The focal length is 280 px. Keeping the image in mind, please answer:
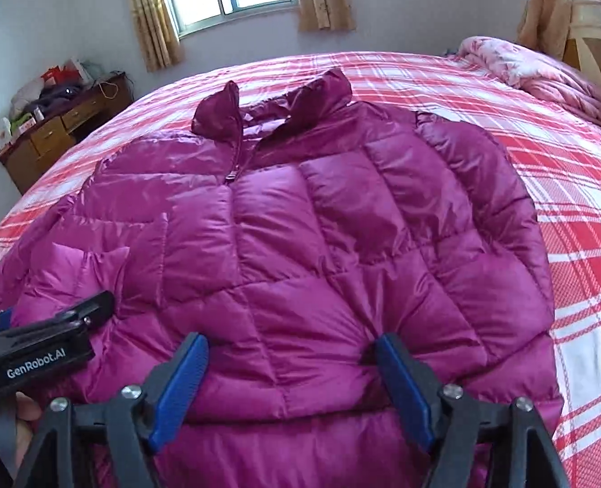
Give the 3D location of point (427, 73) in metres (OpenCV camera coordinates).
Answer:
(0.312, -0.421, 0.527)

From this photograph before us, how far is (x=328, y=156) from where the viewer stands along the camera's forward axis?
0.198 meters

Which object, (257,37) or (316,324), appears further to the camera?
(257,37)

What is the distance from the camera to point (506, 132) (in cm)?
26.9

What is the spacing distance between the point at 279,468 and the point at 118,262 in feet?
0.496

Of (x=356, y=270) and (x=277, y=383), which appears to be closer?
(x=277, y=383)

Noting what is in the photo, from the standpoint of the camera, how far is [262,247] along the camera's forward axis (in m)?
0.130

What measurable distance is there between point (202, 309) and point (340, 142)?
16.0 cm

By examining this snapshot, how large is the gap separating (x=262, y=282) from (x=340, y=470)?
0.084 meters

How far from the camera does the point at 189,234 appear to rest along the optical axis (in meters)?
0.146

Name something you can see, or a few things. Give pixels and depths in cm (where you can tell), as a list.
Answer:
- jacket [320,226]: 13.6 cm
- pink quilt [539,74]

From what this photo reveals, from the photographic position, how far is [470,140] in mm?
156

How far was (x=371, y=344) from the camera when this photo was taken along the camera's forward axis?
4.08 inches

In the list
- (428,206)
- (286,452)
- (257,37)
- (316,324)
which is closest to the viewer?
(286,452)

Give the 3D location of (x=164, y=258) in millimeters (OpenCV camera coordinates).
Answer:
(-75, 7, 138)

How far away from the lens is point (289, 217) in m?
0.141

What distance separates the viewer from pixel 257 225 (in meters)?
0.141

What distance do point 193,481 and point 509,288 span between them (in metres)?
0.154
